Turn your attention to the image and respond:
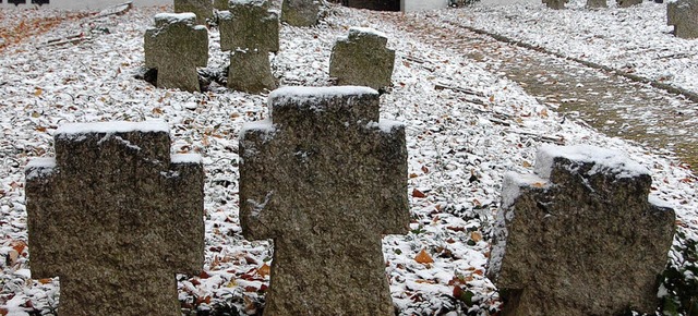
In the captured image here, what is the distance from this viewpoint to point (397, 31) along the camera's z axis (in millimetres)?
15867

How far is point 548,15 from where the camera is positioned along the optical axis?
18.1m

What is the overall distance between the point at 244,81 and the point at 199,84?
569 mm

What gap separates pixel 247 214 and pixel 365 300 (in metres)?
0.73

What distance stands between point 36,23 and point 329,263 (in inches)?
591

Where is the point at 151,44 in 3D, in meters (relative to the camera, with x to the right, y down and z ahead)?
(-2.43, -1.40, 7.64)

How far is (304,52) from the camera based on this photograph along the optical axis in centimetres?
988

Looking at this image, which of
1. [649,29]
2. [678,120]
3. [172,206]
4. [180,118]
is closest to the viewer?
[172,206]

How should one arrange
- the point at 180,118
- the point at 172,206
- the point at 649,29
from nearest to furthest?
the point at 172,206, the point at 180,118, the point at 649,29

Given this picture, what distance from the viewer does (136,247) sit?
2797mm

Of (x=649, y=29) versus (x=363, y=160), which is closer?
(x=363, y=160)

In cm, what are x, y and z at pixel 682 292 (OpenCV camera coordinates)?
(156, 63, 291)

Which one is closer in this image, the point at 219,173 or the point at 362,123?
the point at 362,123

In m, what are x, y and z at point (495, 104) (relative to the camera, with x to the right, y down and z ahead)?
(1.93, -0.71, 8.20)

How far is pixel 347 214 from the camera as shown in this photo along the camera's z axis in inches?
115

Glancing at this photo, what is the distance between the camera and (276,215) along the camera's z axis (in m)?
2.88

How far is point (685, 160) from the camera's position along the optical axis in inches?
257

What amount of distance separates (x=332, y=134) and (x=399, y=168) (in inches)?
13.9

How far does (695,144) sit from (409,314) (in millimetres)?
5191

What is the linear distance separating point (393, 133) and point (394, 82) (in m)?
5.95

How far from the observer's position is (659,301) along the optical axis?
2.96m

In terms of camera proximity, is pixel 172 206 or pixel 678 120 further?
pixel 678 120

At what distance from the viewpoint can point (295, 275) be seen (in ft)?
9.74
